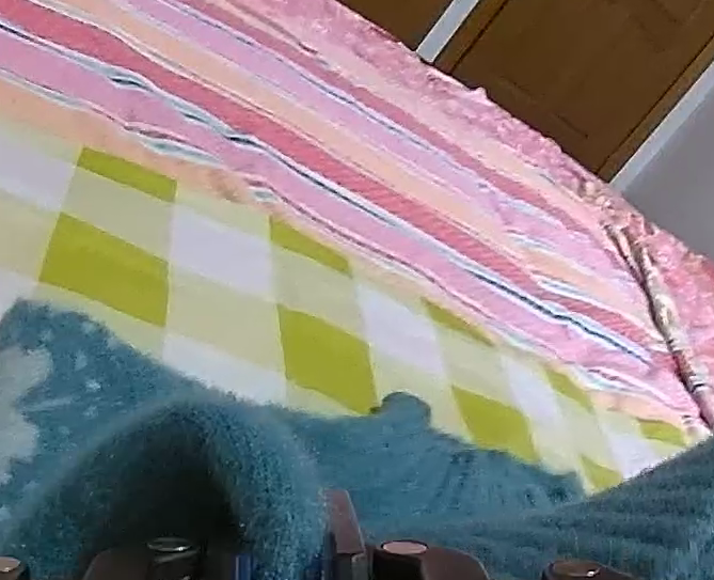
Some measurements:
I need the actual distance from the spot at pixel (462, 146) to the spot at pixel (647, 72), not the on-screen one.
240.5 centimeters
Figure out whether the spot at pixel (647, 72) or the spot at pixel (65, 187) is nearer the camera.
the spot at pixel (65, 187)
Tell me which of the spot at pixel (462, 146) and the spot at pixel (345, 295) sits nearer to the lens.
the spot at pixel (345, 295)
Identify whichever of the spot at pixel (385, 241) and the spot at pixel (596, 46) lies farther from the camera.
the spot at pixel (596, 46)
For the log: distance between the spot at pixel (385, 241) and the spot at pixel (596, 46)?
259.8 centimeters
